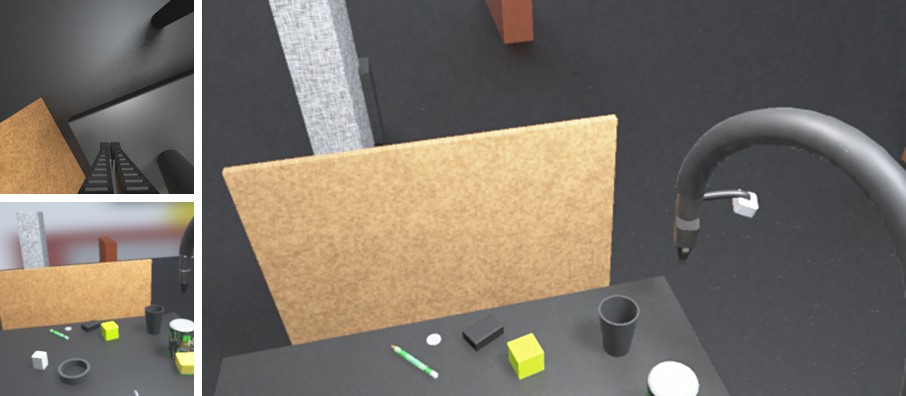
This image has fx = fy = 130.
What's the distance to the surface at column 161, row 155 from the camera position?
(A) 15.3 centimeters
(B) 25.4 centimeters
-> B
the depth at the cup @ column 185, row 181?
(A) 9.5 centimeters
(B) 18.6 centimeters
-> B
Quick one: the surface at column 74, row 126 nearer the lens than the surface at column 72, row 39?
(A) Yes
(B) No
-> A
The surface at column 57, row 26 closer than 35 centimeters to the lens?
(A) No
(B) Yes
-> A
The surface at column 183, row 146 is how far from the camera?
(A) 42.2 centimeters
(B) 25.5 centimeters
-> B
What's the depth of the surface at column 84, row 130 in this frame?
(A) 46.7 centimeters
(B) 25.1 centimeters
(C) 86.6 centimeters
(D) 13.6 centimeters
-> B
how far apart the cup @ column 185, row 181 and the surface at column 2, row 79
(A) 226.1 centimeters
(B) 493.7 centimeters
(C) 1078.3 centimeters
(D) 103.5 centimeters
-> D
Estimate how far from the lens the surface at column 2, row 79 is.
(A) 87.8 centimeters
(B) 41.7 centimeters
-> A
